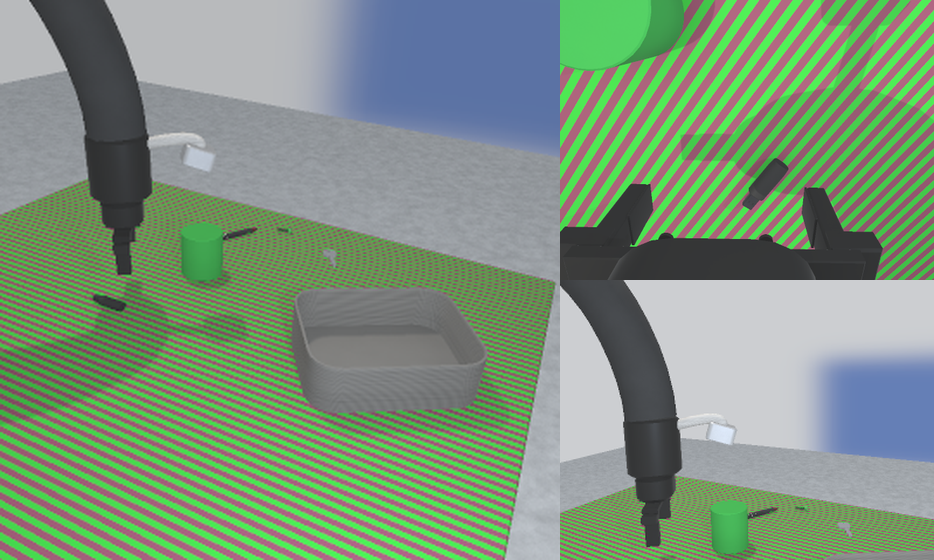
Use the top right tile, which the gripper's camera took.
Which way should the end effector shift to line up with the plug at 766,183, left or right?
right
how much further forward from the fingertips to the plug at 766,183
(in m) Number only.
0.048
